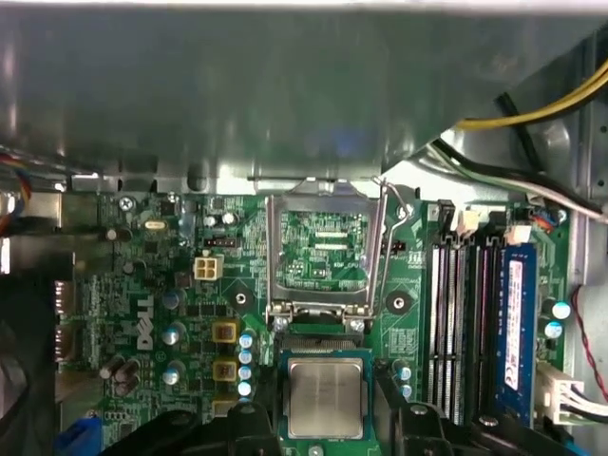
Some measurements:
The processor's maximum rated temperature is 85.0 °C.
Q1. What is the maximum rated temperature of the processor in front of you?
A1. The processor's maximum rated temperature is 85.0 °C.

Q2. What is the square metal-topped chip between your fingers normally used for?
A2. Processing a computer's instructions

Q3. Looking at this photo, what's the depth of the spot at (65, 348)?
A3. The camera is 17.6 cm from the spot at (65, 348).

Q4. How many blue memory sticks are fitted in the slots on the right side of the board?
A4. One

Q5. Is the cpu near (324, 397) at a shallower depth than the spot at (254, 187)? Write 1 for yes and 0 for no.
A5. 1

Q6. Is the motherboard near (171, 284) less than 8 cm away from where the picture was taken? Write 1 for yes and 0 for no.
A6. 0

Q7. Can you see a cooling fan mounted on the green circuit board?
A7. No

